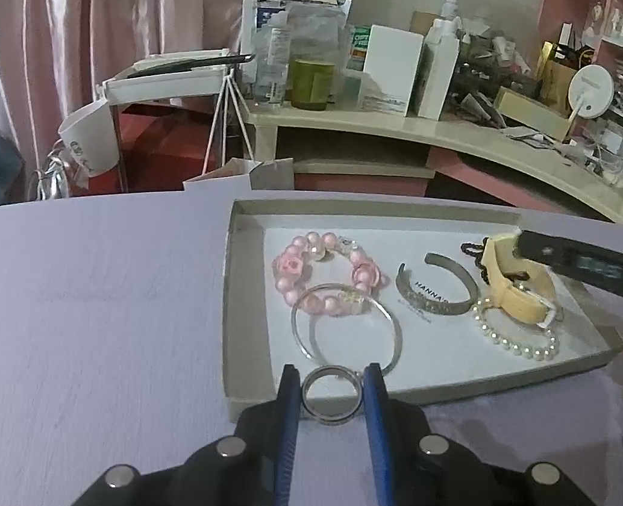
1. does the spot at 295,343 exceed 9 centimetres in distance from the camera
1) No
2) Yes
2
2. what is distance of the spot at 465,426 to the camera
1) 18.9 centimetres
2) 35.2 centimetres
1
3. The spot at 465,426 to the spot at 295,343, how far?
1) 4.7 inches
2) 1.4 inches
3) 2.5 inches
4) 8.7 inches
1
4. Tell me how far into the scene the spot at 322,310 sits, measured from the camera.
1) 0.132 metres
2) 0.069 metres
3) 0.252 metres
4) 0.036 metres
3
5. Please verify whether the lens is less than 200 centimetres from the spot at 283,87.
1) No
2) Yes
2
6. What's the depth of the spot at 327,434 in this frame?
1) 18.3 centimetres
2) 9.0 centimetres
1
